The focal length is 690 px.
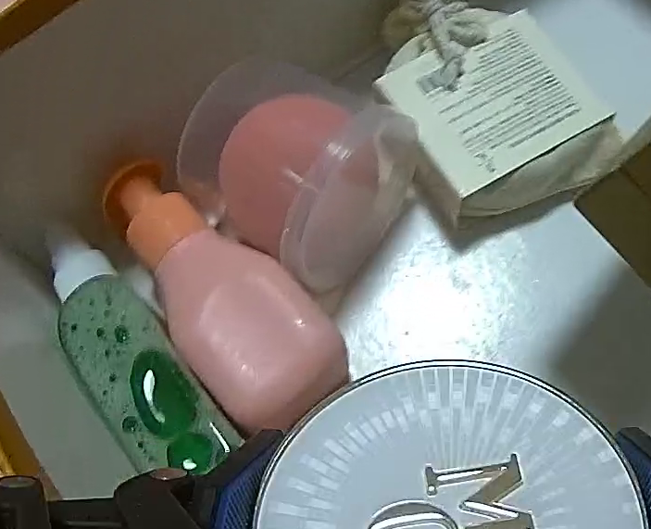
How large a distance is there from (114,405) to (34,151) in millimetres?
81

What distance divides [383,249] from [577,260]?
70mm

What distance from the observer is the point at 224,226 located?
8.81 inches

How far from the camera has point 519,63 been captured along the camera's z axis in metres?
0.237

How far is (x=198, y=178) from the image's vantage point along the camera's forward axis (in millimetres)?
222

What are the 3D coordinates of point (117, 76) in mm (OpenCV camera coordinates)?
(-66, -57, 202)

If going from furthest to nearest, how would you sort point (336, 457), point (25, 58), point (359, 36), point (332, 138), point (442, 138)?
point (359, 36) > point (442, 138) > point (332, 138) > point (25, 58) > point (336, 457)

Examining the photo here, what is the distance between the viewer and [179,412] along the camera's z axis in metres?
0.190

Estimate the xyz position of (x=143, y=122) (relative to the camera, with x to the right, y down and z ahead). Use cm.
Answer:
(-6.2, -4.7, 22.4)

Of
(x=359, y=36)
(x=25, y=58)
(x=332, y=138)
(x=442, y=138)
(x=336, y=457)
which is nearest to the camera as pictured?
(x=336, y=457)

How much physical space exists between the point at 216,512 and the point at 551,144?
0.175m

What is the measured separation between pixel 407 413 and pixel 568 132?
146 mm

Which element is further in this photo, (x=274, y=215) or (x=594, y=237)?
(x=594, y=237)

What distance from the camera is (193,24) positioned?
8.10 inches

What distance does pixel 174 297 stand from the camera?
0.684ft

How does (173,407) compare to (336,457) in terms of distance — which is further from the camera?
(173,407)

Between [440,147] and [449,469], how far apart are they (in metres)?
0.138

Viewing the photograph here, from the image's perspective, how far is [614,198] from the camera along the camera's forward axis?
14.8 cm

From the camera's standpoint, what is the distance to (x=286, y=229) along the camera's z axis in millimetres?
204

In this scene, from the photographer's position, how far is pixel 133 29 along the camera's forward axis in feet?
0.634

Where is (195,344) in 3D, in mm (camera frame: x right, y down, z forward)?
(-38, 23, 200)

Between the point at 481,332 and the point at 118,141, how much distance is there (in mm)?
139

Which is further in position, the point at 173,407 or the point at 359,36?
the point at 359,36
